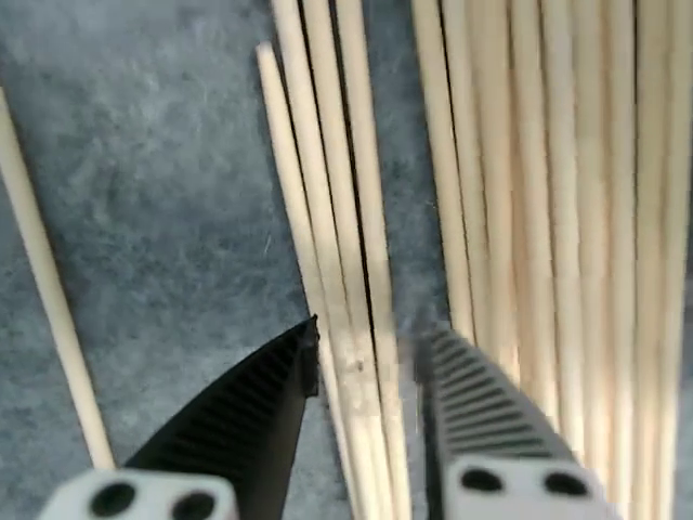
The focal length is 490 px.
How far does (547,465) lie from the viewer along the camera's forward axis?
0.08 metres

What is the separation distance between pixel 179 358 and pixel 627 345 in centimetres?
12.4

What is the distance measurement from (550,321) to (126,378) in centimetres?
12.4

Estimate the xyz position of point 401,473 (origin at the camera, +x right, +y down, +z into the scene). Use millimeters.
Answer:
(16, 65, 147)

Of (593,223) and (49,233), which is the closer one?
(593,223)

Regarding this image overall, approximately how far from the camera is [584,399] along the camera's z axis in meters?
0.13

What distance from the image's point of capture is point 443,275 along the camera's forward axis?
0.419ft

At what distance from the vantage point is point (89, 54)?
0.392ft

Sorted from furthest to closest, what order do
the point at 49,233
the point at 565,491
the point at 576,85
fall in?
the point at 49,233, the point at 576,85, the point at 565,491

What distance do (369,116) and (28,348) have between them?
0.12m

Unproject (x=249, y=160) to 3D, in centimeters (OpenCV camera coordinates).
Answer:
(-2.4, -2.5, 12.4)

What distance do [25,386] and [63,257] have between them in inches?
1.93

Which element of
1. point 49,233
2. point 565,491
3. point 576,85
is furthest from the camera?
point 49,233

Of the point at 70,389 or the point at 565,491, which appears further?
the point at 70,389

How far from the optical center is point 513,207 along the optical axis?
118 mm

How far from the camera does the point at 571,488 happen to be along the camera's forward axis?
73 mm

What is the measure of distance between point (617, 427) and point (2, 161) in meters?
0.18

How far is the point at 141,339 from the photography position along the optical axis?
0.475 feet

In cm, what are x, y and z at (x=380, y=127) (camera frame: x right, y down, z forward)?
(0.8, -3.1, 11.7)

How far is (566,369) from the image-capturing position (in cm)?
13.0

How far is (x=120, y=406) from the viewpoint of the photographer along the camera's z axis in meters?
0.15

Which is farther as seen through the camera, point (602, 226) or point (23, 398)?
point (23, 398)

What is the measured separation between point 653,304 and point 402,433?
0.07m
